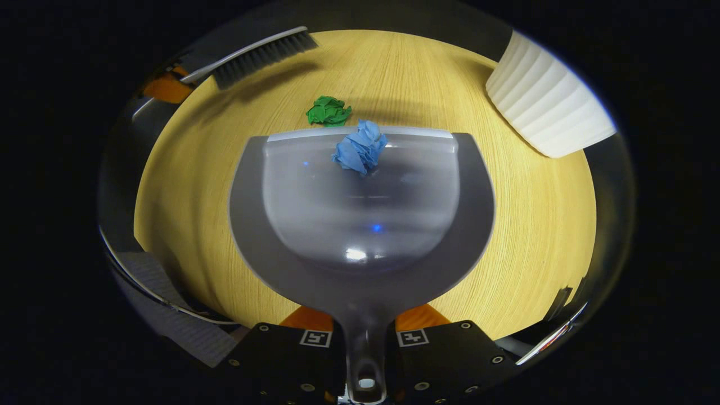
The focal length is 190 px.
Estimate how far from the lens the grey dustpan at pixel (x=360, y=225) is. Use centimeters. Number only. 16.6
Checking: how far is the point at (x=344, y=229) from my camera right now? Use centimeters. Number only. 16.6
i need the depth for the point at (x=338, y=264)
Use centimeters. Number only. 15.5
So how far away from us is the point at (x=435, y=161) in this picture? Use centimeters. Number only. 16.3
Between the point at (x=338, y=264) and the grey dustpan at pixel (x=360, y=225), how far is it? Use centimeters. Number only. 4.3
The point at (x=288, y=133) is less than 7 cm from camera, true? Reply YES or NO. NO
